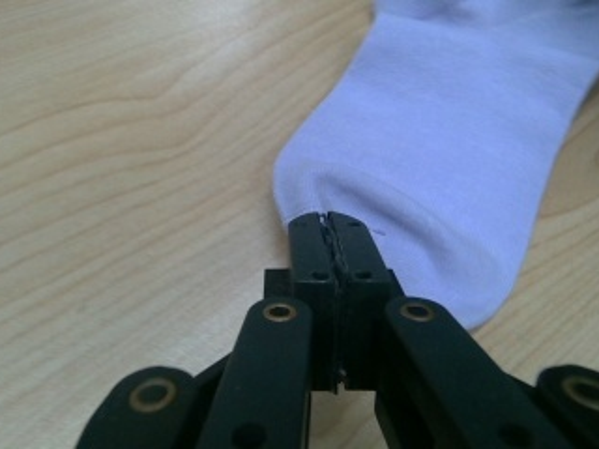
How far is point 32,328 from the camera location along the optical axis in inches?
4.06

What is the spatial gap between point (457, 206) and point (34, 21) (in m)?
0.175

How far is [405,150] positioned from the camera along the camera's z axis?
0.133m

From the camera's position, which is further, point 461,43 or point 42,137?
point 461,43

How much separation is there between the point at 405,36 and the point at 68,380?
0.552 ft

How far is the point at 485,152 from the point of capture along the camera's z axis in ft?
0.452

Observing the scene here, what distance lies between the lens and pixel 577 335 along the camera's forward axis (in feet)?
0.394

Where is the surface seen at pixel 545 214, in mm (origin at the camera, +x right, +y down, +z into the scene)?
(81, -3, 136)

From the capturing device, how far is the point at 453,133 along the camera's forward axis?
5.56 inches

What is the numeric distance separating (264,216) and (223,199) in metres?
0.015

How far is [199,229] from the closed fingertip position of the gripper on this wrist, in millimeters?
37

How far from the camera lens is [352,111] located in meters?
0.144

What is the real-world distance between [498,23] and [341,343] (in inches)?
6.58

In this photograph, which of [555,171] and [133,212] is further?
[555,171]

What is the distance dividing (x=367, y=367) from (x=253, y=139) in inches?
3.56

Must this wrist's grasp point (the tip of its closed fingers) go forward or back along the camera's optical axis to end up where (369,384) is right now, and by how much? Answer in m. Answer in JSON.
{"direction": "back", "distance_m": 0.037}

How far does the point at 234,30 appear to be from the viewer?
0.167 metres

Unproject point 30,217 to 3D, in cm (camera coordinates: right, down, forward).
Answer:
(-8.1, -0.2, 11.7)

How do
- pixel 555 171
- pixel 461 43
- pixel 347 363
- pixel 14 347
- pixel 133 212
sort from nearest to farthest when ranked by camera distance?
pixel 347 363
pixel 14 347
pixel 133 212
pixel 555 171
pixel 461 43

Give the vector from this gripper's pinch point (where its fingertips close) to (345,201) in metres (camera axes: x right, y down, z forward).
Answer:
(0.008, -0.013, 0.006)

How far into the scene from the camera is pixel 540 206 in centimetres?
13.5

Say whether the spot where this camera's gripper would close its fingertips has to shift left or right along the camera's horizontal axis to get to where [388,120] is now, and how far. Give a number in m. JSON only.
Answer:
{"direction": "right", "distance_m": 0.026}

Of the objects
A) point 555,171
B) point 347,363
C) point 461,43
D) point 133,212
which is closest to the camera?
point 347,363

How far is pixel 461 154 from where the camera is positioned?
135 mm

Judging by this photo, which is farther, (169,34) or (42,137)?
(169,34)

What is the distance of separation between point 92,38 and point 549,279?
0.185m

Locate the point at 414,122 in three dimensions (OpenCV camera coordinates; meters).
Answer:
(0.040, -0.035, 0.142)
